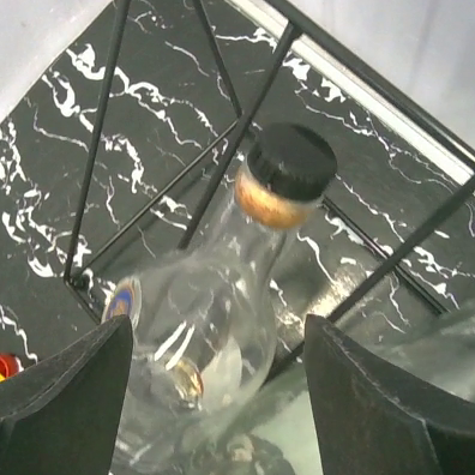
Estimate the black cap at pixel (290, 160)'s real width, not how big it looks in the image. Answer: Looks like 2.6cm.
